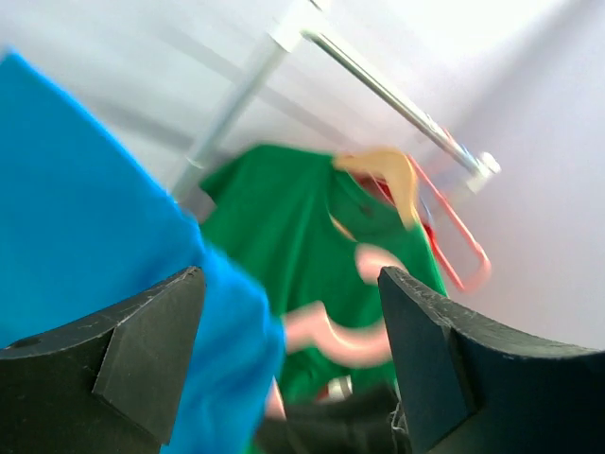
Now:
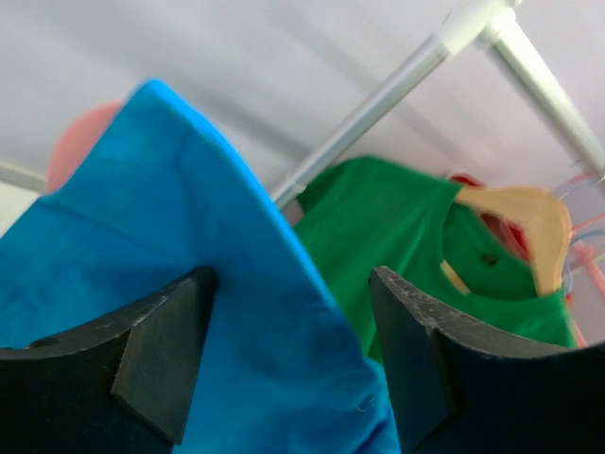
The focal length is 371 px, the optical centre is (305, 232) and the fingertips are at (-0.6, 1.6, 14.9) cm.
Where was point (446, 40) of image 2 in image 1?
[280, 34]
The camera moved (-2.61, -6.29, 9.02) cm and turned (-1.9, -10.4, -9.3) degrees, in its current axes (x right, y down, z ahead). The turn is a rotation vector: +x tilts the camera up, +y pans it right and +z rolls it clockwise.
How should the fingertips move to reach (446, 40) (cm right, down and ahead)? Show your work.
Same point in image 1: (280, 34)
Lens distortion: small
Without the rotation = (280, 34) rotated by (1.9, 10.4, 9.3) degrees = (382, 19)
Shift in x = 382 - 446 = -64 px
Pixels from centre = 382 - 305 = 77 px
Depth = (focal length · move right - pixels from centre · move ahead) / shift = (371 · (-2.61) - 77 · 9.02) / (-64) = (-968.31 - 694.54) / (-64) = -1662.85 / (-64) = 26.0 cm
Right of the camera ≈ 10.0 cm
Down from the camera ≈ -13.7 cm
Offset = (right, down, depth) - fingertips = (10.0, -13.7, 26.0) - (-0.6, 1.6, 14.9) = (10.6, -15.3, 11.1) cm
Is that point where the fingertips would close? no
